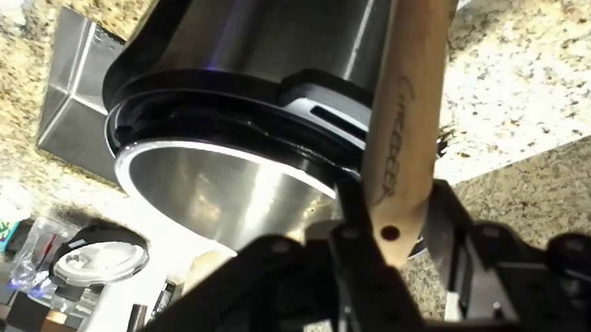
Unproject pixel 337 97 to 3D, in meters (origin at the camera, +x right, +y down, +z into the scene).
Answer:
(0.021, -0.035, 0.247)

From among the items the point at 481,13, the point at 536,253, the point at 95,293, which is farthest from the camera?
the point at 95,293

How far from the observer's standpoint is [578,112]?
471mm

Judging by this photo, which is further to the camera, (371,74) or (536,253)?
(371,74)

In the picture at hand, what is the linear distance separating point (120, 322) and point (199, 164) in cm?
112.8

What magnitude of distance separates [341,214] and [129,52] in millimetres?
222

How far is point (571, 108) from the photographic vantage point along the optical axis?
468mm

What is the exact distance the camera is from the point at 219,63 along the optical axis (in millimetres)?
287

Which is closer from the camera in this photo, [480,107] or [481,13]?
[481,13]

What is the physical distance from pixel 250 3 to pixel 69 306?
1.387 m

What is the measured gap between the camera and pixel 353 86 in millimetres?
247

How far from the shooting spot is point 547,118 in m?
0.490

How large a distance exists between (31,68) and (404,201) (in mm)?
692

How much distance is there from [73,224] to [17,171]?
0.289 meters

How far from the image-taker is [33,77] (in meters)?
0.717

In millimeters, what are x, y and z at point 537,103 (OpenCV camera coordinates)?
(237, -61, 476)

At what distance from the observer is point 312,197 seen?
40.5 cm

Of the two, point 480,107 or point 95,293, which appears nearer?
point 480,107

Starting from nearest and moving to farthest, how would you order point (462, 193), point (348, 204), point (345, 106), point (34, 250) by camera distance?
1. point (348, 204)
2. point (345, 106)
3. point (462, 193)
4. point (34, 250)

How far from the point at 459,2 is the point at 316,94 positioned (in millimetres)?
224

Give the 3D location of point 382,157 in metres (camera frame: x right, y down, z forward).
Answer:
(0.027, -0.003, 0.152)

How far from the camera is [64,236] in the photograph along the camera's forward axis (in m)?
1.424

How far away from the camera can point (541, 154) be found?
21.01 inches
